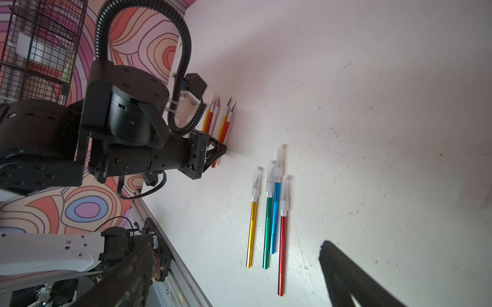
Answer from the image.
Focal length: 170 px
1. Is my end effector aligned on the translucent protective cap at pixel (257,183) inside 36mm?
No
2. 290mm forward along the gripper axis — would that still leave it short of the translucent protective cap at pixel (257,183)?
No
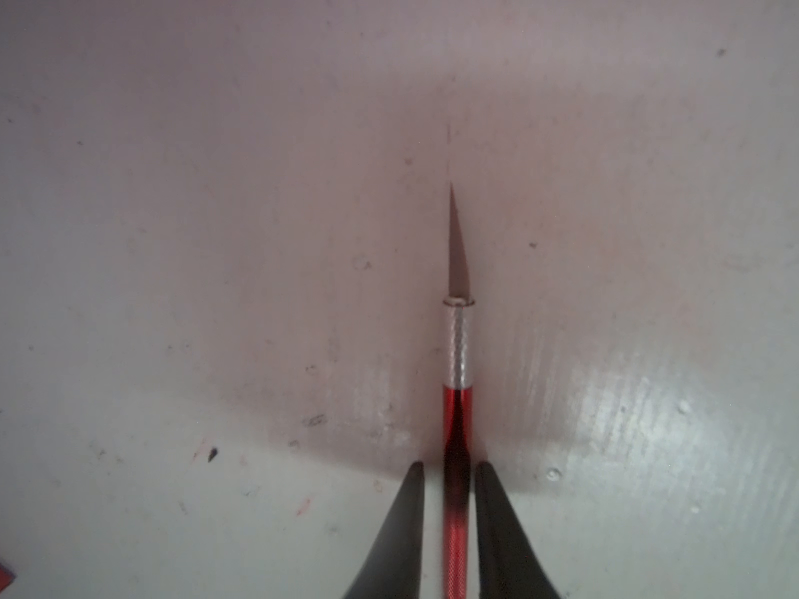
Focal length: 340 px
3. Is my end effector aligned on the red knife at pixel (457,416) inside 40mm?
Yes
